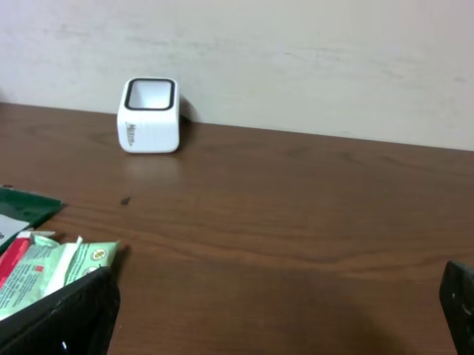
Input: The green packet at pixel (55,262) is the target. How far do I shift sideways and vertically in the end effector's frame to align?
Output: It's 0.185 m left and 0.107 m down in the gripper's frame.
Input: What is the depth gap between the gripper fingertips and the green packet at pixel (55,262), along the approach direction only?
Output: 0.141 m.
